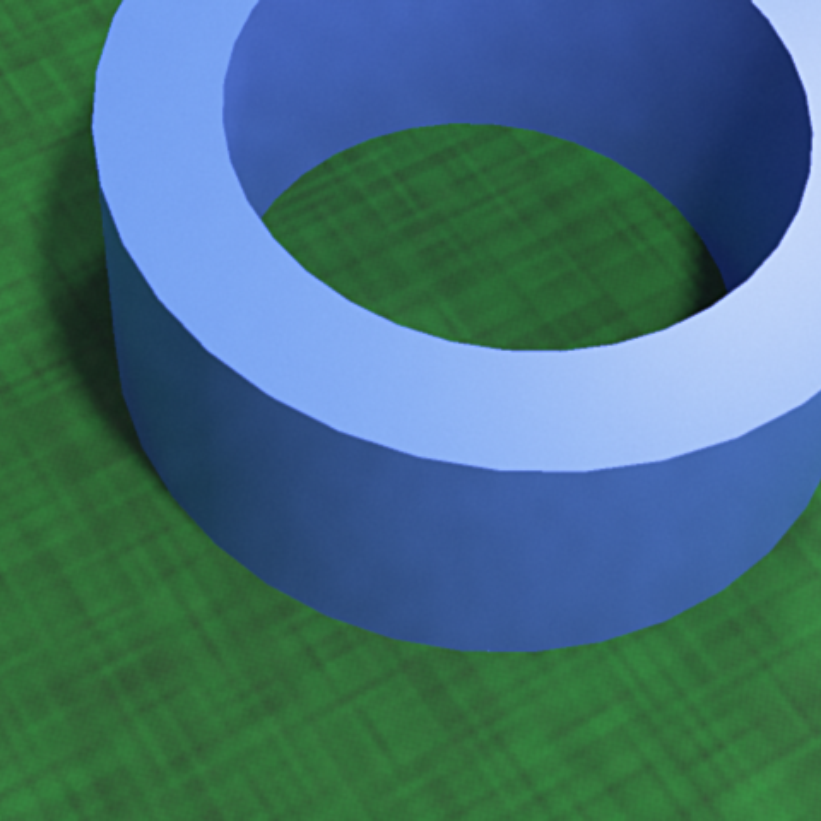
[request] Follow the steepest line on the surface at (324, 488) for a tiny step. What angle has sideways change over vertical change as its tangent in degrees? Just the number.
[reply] 0
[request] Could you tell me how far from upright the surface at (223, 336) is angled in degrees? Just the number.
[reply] 90
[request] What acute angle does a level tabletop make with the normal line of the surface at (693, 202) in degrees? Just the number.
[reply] 0
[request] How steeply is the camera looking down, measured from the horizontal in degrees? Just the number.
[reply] 58
